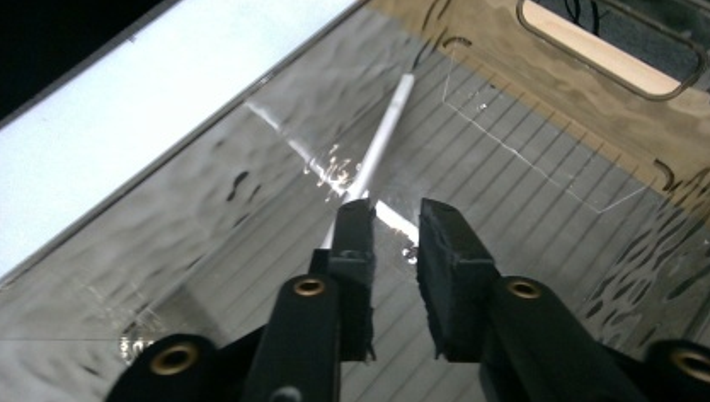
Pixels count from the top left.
Question: I'd like the distance from the camera to the point at (618, 31).
Answer: 170 millimeters

Question: I'd like the distance from the camera to the point at (399, 121).
Answer: 211 millimeters

Question: I'd like the distance from the camera to the point at (106, 84).
Answer: 236 millimeters

Question: I'd like the distance from the camera to the point at (595, 271).
Answer: 175 millimeters

Question: I'd like the distance from the camera to the point at (596, 198).
Answer: 188 millimeters

Question: I'd like the distance from the camera to the point at (373, 368).
Answer: 166 millimeters

Question: Estimate the true distance between the point at (596, 198) and the point at (618, 31).
Answer: 80 millimeters

